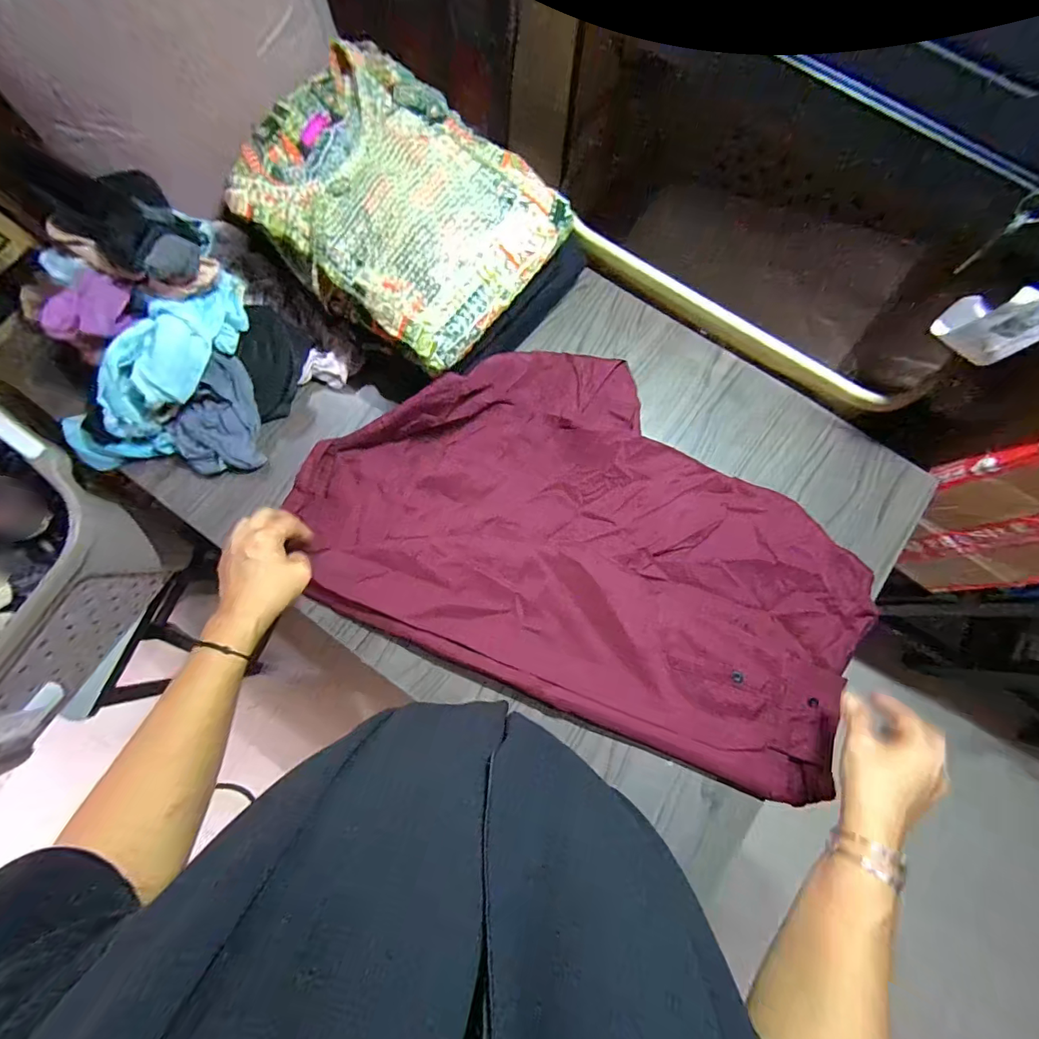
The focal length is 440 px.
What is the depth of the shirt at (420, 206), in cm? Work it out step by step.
Edge pixels: (272, 106), (511, 306)
True size ≈ 33.4 cm
Size in pixels = √((511 − 272)² + (306 − 106)²) = 312 px
Depth = focal length × true size ÷ size in pixels = 440 × 33.4 ÷ 312 = 47.1 cm
